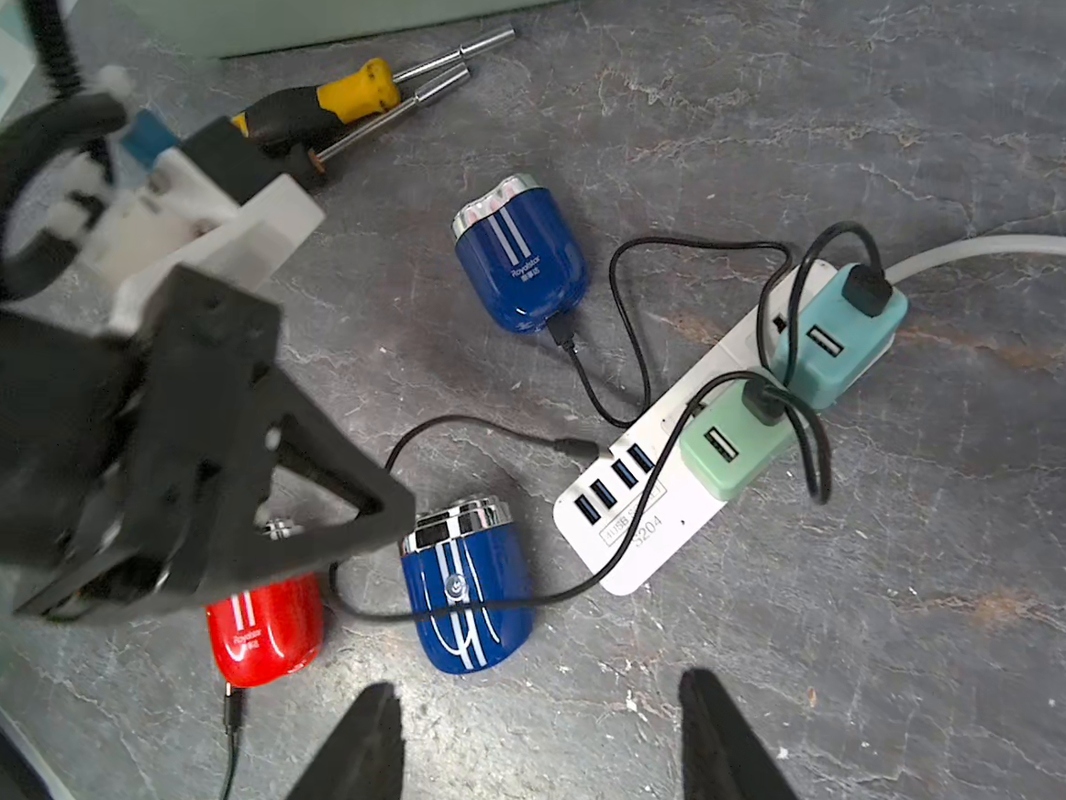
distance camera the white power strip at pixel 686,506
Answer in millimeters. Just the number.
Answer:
260
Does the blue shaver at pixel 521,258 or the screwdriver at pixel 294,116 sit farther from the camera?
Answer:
screwdriver
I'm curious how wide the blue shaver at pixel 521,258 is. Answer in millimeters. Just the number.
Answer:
53
